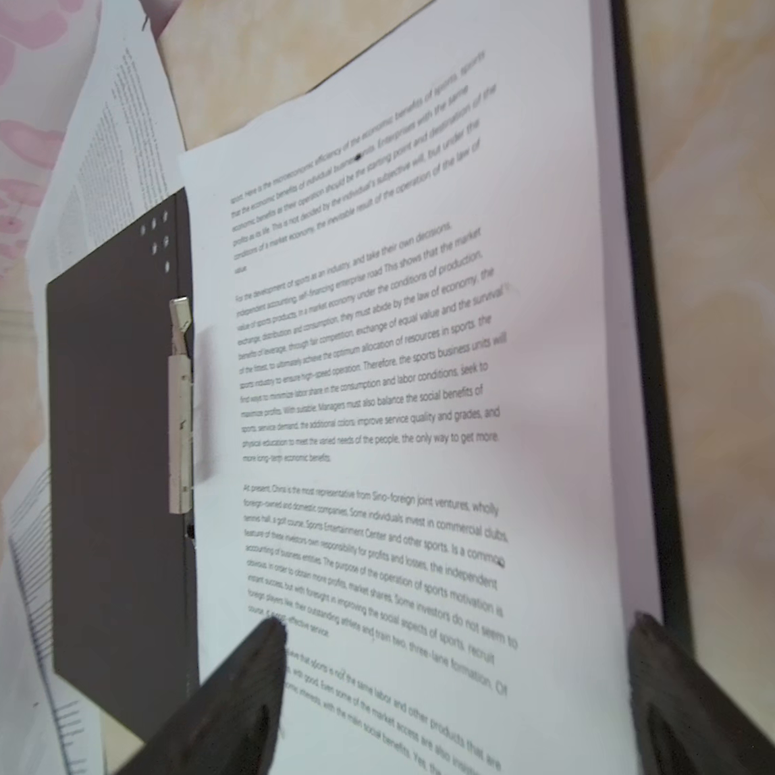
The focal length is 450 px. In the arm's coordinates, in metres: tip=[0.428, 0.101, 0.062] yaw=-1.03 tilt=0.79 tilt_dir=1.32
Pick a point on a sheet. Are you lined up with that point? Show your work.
Sheet: pixel (404, 478)
Spot straight below the gripper: (538, 577)
Gap right in the image ≈ -0.050 m
Gap up in the image ≈ 0.023 m
Image right, in the arm's axes = (cos(yaw), sin(yaw)) = (cos(-1.03), sin(-1.03)) = (0.515, -0.857)
Image up, in the arm's axes = (-sin(yaw), cos(yaw)) = (0.857, 0.515)
Move = gap right * image right + gap up * image up = -0.050 * (0.515, -0.857) + 0.023 * (0.857, 0.515) = (-0.006, 0.055) m
New position = tip + move = (0.428, 0.101) + (-0.006, 0.055) = (0.422, 0.156) m
Distance to move = sqrt((-0.006)^2 + 0.055^2) = 0.055 m
Lined up (within 0.02 m)? 0.055 >= 0.02, so no
